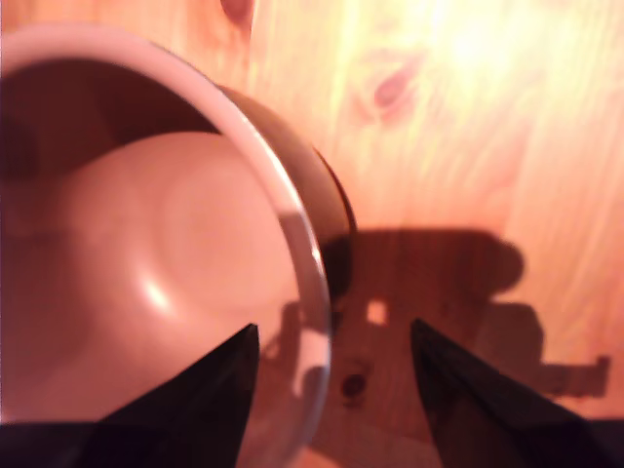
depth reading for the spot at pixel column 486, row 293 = 0.224 m
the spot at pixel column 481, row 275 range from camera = 0.223 m
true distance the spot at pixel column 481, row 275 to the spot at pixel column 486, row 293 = 0.010 m
